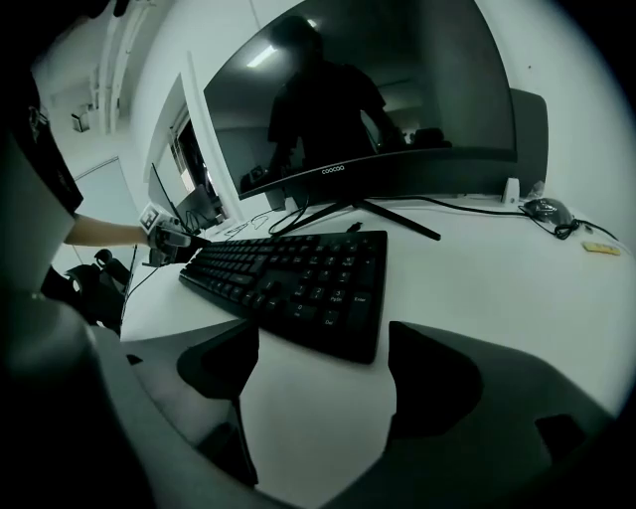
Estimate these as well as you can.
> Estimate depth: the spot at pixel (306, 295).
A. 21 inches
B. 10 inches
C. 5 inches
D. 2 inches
C.
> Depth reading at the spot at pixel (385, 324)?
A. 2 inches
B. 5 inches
B.
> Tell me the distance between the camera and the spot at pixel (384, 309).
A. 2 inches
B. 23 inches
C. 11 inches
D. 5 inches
D.
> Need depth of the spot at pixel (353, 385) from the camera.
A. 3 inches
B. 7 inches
A.
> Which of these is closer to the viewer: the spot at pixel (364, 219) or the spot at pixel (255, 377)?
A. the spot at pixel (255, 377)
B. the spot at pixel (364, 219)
A.
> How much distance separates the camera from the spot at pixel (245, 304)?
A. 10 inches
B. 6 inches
B.
